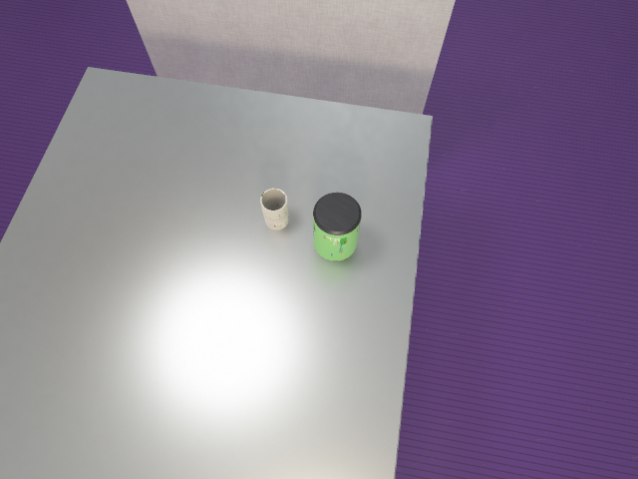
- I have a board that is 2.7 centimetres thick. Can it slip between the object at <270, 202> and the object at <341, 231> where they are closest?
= Yes
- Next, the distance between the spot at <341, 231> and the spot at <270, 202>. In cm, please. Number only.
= 16.6
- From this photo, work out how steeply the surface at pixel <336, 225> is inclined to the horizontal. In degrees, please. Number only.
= 0
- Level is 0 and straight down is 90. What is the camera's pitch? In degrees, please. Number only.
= 65
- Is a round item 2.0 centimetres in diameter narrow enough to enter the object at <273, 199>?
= Yes
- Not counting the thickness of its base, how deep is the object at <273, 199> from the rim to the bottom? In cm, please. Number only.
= 6.8
